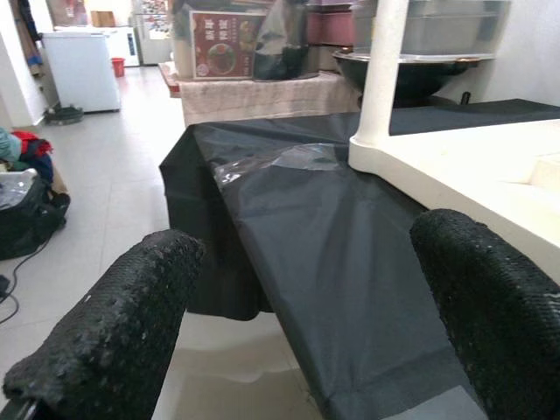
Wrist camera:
Prompt: Estimate the distance between the camera and the spot at x=539, y=30. (in cm)
Response: 86.3 centimeters.

Prompt: In terms of depth, which comes first from the camera: the spot at x=499, y=41 or the spot at x=328, y=101?
Response: The spot at x=499, y=41.

Prompt: How far does the spot at x=469, y=208 lie from the point of view of this shot, in cm?
Response: 32.8 centimeters.

Prompt: closer to camera: the spot at x=382, y=402 or the spot at x=142, y=267?
Response: The spot at x=142, y=267.

Prompt: Quick check: how far is the spot at x=499, y=41 from the spot at x=469, y=208, in cm?
Response: 83.2 centimeters.

Prompt: Guess how far the spot at x=306, y=271 is from the lens. (in cm)
Response: 28.3 centimeters.

